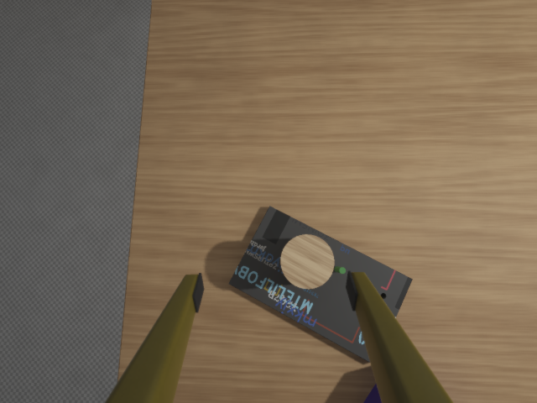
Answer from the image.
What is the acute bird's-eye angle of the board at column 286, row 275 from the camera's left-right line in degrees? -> 28°
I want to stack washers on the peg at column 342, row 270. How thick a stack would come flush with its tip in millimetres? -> 25 mm
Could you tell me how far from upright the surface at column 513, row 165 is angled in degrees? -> 90°
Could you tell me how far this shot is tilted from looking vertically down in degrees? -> 11°
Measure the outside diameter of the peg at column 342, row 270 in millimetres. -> 6 mm
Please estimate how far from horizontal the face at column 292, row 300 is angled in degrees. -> 0°
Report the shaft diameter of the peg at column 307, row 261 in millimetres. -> 43 mm
